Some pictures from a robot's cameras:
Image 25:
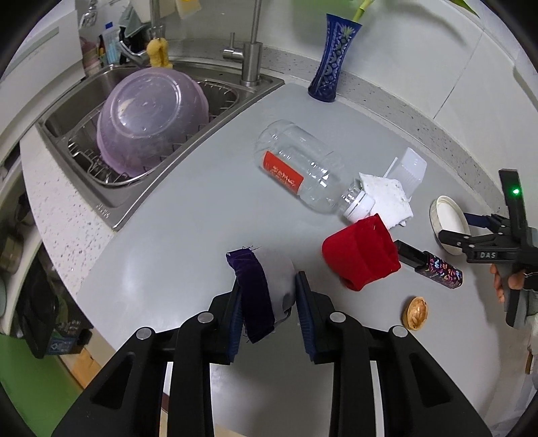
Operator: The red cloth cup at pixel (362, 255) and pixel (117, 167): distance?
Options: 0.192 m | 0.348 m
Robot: 0.348 m
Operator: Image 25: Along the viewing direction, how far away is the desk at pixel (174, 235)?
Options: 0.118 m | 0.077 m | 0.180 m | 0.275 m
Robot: 0.180 m
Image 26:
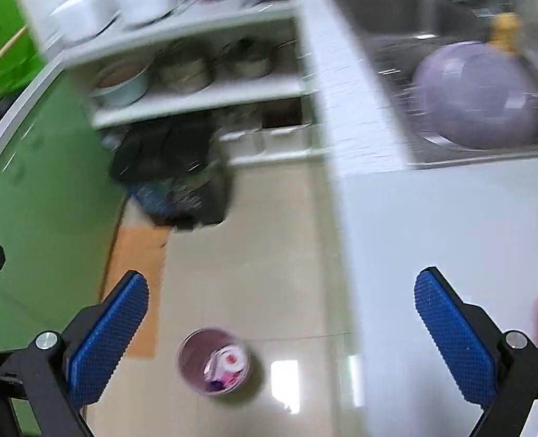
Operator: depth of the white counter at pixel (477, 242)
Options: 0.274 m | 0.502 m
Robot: 0.274 m
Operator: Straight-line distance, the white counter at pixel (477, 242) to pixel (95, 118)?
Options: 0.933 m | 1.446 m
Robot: 1.446 m
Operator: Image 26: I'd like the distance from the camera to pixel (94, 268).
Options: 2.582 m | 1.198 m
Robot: 1.198 m
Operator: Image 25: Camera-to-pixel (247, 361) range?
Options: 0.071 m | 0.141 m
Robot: 0.141 m
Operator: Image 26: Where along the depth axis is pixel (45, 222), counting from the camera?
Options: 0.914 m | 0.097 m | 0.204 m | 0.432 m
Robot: 0.914 m
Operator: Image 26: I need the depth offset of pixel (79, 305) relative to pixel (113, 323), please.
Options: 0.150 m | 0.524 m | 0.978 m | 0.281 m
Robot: 0.978 m
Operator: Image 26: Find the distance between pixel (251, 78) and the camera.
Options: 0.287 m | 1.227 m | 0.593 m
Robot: 1.227 m
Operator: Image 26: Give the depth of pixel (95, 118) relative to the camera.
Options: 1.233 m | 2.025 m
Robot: 1.233 m
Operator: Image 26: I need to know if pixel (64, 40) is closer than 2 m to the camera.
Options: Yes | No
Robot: Yes
